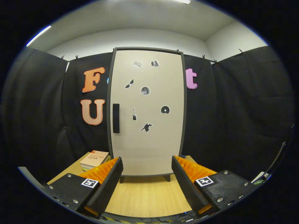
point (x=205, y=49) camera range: 113 centimeters.
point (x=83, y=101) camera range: 92 centimeters.
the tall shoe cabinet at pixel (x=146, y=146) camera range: 46 centimeters.
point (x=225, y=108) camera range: 90 centimeters.
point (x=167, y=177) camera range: 56 centimeters.
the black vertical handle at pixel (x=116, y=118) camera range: 42 centimeters.
